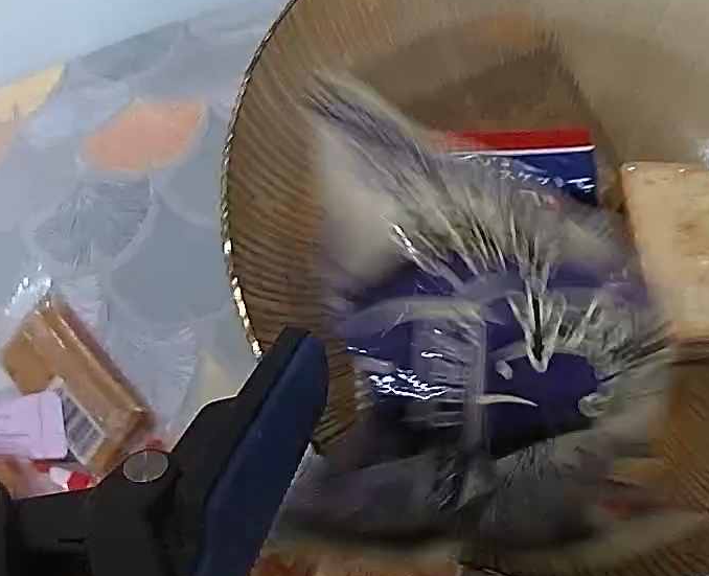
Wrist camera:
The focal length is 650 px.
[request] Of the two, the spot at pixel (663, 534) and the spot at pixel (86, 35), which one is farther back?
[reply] The spot at pixel (86, 35).
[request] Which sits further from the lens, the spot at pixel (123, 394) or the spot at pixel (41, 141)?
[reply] The spot at pixel (41, 141).
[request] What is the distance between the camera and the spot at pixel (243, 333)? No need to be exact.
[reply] 25 cm.
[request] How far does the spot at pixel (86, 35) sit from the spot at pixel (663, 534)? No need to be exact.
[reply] 33 cm.
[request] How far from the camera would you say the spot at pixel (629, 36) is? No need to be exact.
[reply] 26 cm.
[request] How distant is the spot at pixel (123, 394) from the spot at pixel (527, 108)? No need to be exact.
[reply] 21 cm.
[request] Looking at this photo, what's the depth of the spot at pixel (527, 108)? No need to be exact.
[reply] 27 cm.
